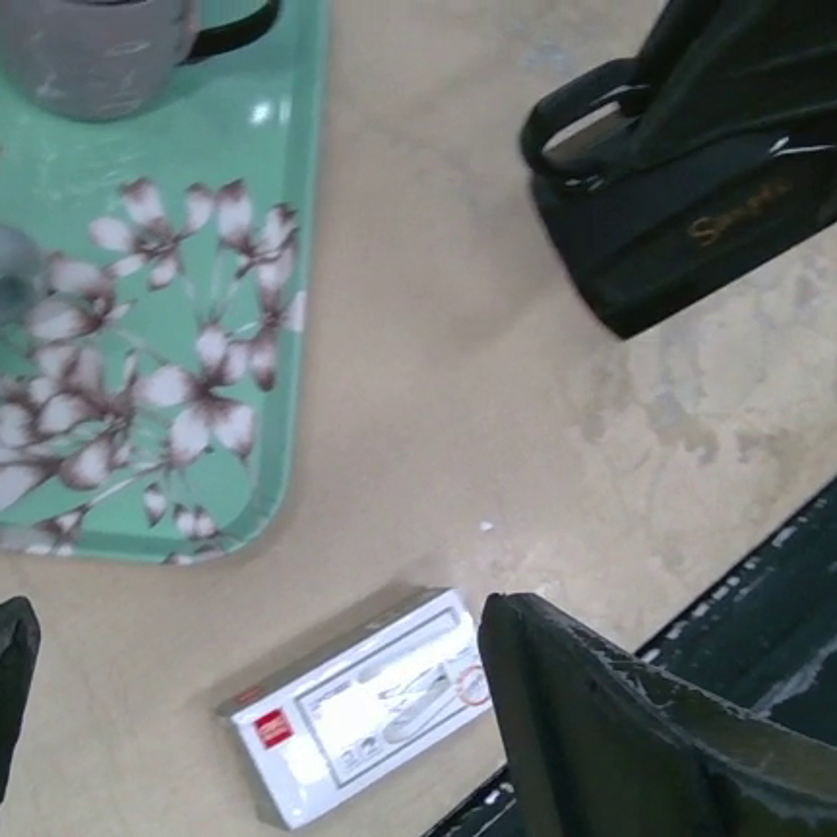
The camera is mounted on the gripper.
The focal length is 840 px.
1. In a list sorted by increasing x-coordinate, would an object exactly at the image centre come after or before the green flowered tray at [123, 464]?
After
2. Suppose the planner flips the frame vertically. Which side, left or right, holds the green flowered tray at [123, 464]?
Left
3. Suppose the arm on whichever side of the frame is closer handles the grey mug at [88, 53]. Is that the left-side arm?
Yes
